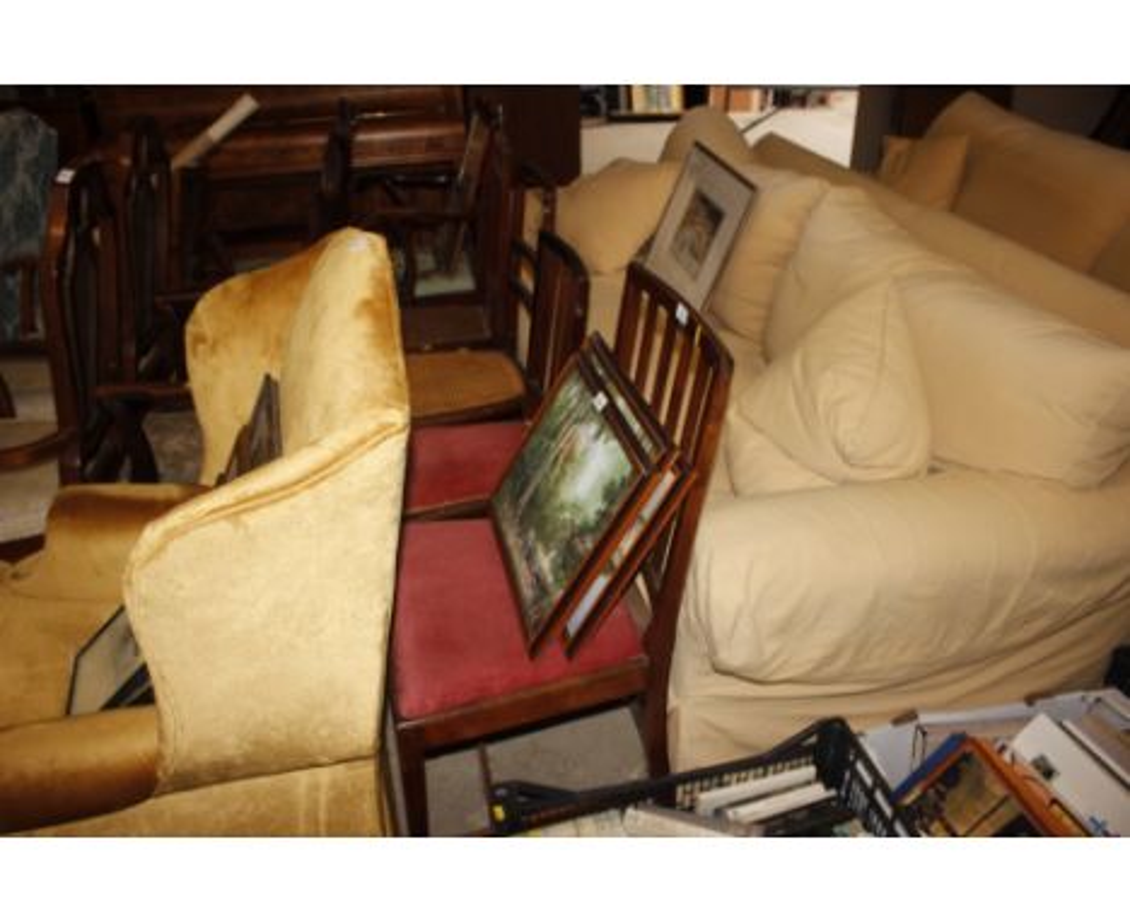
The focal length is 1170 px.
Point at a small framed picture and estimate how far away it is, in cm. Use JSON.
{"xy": [645, 508], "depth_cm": 165.6}
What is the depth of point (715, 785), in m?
1.787
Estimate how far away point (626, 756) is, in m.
2.156
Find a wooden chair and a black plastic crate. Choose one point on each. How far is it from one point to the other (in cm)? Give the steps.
Wooden chair: at (484, 619), depth ~ 176.7 cm
Black plastic crate: at (684, 785), depth ~ 178.5 cm
Gap across the image ~ 39.9 cm
Depth gap = 178.5 - 176.7 = 1.8 cm
Total distance = sqrt(gap across the image**2 + depth gap**2) = sqrt(39.9**2 + 1.8**2) = 39.9 cm
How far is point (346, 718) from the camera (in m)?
1.584
